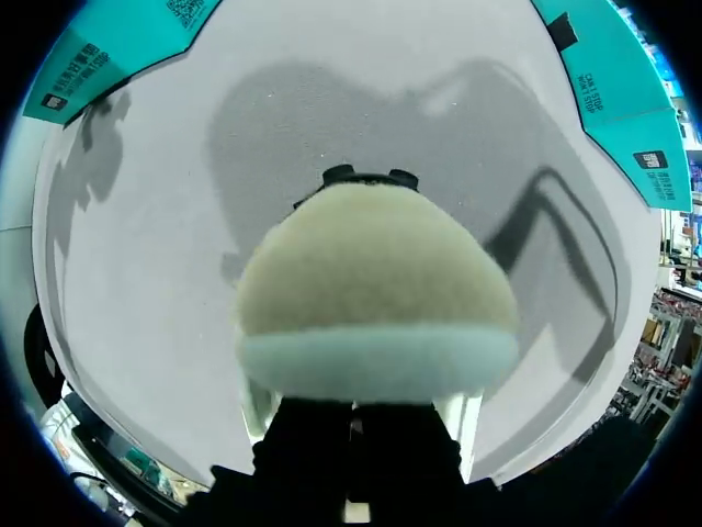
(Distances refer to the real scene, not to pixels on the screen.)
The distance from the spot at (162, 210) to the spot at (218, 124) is 3 inches.
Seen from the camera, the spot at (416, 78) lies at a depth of 5 inches.
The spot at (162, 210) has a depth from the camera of 5 inches.
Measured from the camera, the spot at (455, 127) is 5 inches away.
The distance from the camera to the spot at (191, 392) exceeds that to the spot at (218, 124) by 1 inch.
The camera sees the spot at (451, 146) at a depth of 5 inches.
